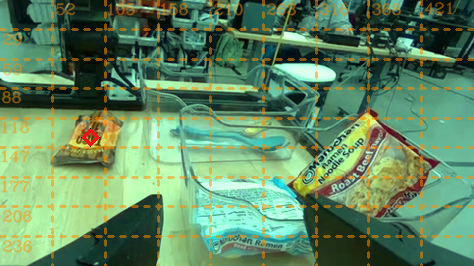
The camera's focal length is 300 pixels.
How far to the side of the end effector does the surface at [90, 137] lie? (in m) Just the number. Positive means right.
-0.173
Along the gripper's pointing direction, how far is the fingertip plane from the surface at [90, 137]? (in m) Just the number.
0.314
